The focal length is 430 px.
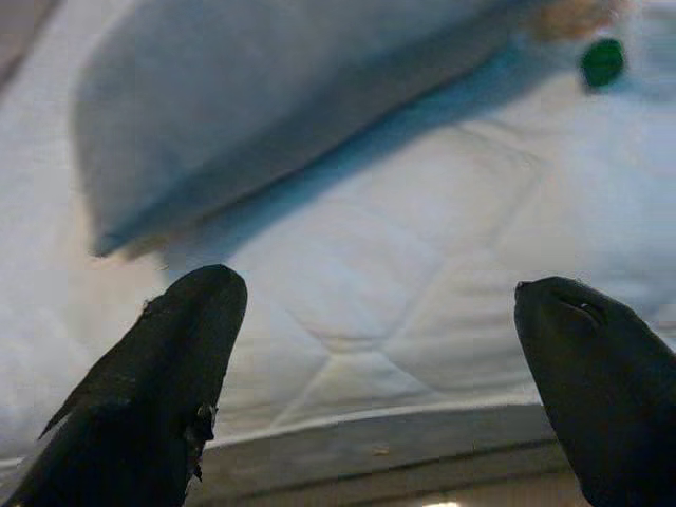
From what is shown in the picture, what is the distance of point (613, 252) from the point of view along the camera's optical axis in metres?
0.29

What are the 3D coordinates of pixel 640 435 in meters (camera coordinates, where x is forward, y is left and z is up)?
(0.062, -0.043, -0.026)

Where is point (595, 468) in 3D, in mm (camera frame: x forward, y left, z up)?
(73, -43, -36)

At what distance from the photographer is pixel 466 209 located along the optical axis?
31.6 centimetres

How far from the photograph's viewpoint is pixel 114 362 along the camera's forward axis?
0.211 feet

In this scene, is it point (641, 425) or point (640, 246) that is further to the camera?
point (640, 246)

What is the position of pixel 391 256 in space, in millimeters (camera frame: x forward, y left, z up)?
(320, -36, -2)

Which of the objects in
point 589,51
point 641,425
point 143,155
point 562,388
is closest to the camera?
point 641,425

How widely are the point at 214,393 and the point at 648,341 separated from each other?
2.99 inches

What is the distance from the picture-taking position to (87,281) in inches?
15.64

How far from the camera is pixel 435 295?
30.9 cm

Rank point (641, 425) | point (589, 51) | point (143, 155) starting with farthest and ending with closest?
1. point (589, 51)
2. point (143, 155)
3. point (641, 425)

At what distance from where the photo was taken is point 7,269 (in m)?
0.44

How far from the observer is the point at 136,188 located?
0.913ft

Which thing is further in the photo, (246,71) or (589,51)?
(589,51)

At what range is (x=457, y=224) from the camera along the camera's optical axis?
12.39 inches

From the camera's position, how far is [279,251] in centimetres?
34.2

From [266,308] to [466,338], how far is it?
0.491 feet

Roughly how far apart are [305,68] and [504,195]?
0.17 metres

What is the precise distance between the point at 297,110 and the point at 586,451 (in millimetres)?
264

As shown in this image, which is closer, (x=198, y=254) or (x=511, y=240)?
(x=511, y=240)

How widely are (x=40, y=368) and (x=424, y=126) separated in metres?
0.39

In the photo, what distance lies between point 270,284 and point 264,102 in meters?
0.13
